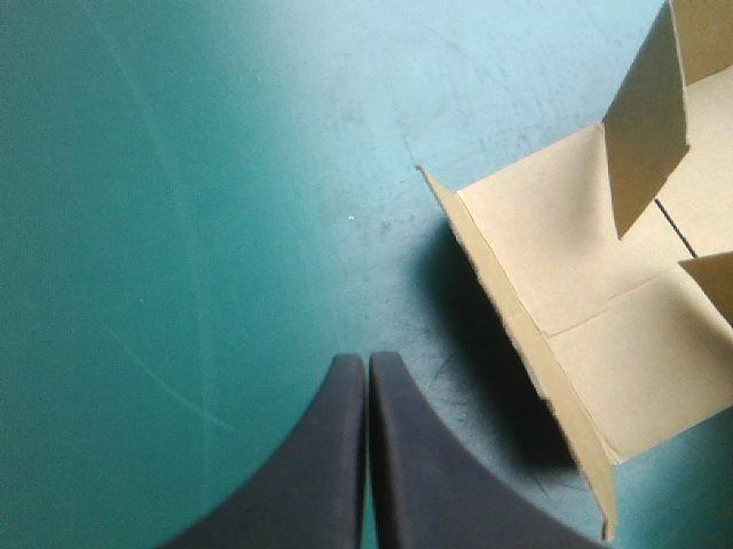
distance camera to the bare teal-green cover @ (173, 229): 35.6 cm
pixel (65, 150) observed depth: 37.3 cm
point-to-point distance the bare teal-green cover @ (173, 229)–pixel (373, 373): 28.2 cm
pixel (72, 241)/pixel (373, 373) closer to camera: pixel (373, 373)
